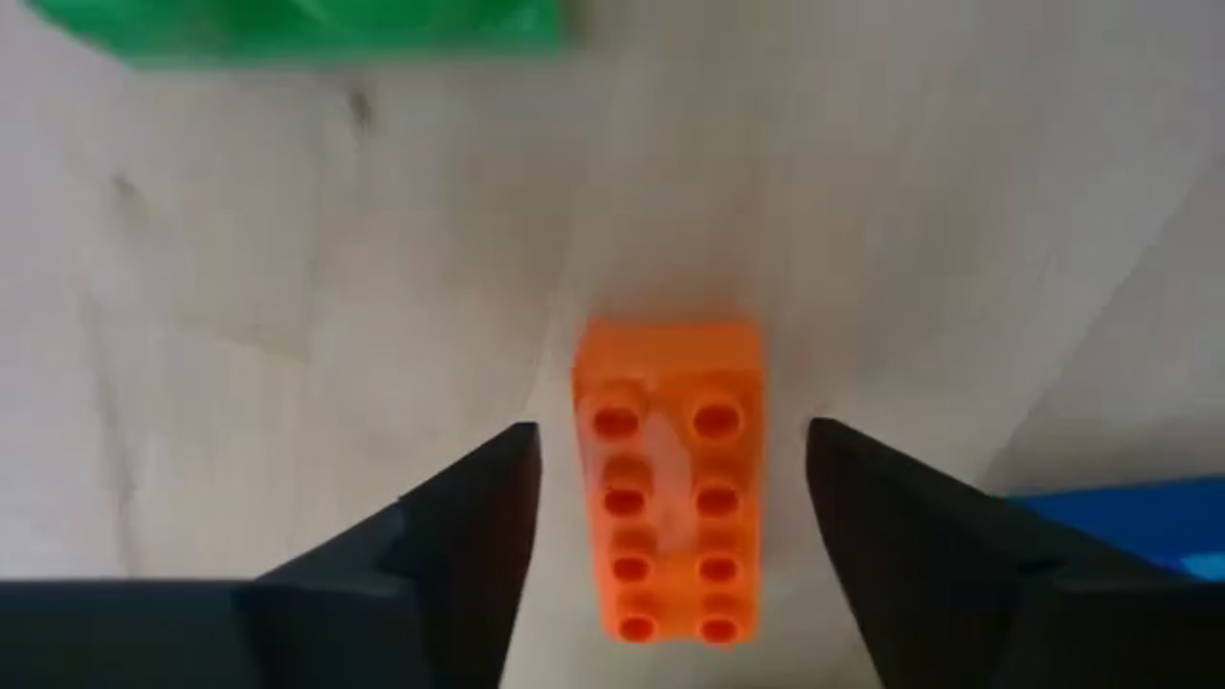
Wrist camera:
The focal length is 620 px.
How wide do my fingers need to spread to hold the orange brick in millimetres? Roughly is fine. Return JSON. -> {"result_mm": 30}
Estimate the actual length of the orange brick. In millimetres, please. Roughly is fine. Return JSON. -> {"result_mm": 64}
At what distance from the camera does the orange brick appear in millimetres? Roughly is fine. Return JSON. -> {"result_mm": 109}
